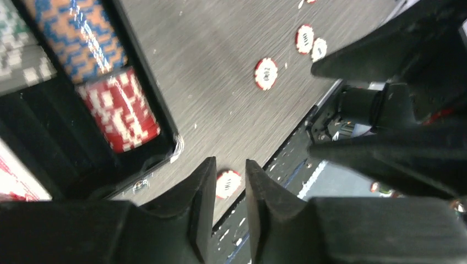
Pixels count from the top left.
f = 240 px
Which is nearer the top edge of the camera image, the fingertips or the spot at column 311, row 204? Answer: the fingertips
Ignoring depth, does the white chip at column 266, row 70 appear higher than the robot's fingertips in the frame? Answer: yes
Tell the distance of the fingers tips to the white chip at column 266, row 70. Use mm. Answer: 190
